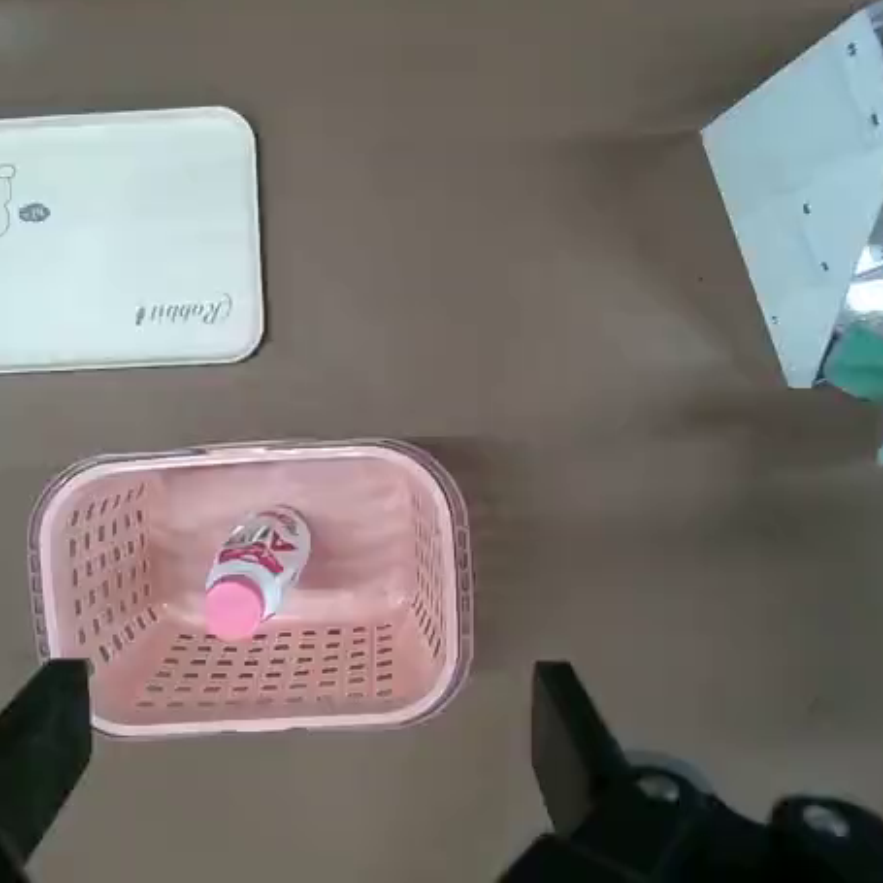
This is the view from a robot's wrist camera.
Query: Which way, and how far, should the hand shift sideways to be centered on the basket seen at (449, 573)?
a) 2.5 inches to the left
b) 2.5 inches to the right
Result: b
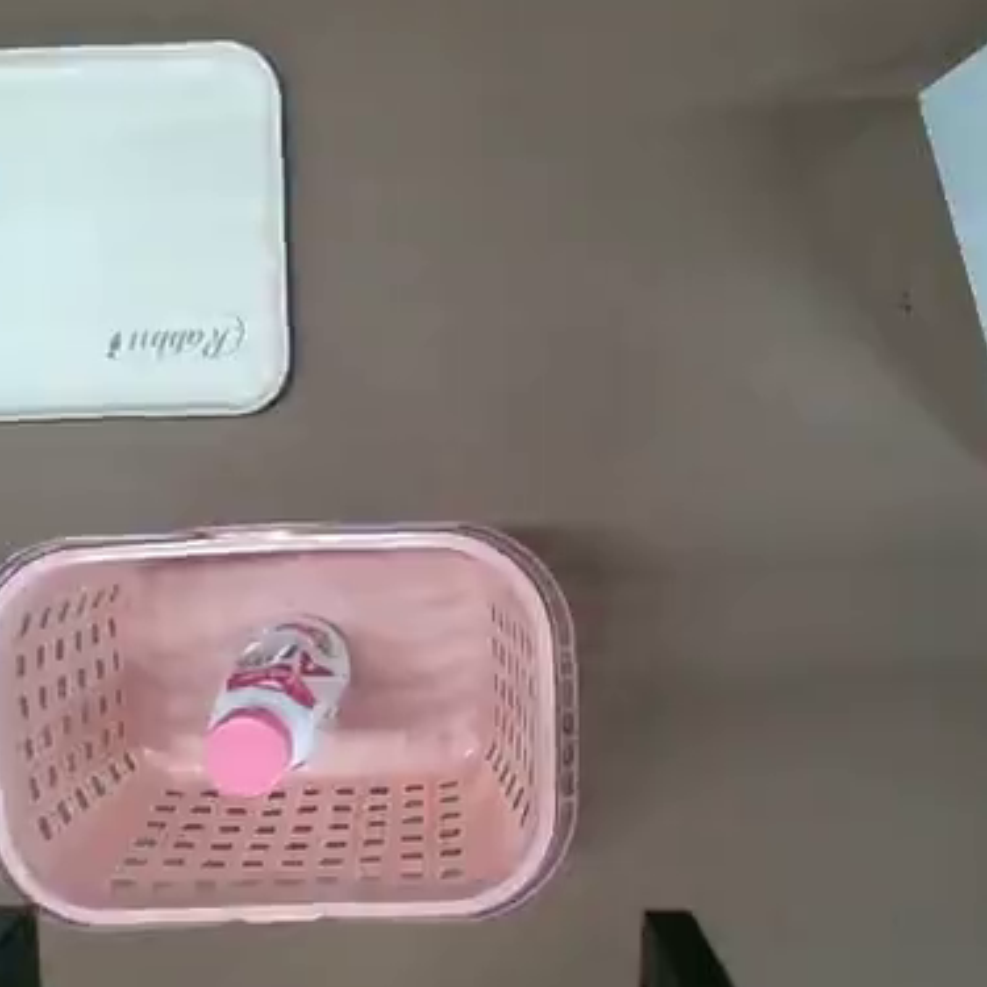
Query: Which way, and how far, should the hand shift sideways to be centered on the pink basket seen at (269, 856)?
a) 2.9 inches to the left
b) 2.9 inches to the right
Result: a
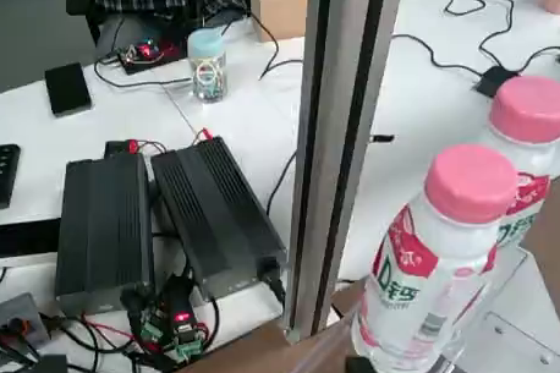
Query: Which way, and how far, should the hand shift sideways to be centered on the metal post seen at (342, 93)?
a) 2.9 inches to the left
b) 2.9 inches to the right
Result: b
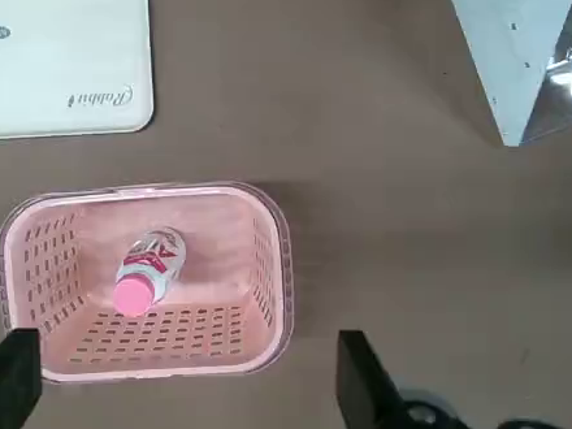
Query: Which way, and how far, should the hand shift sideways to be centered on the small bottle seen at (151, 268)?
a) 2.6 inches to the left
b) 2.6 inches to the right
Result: a
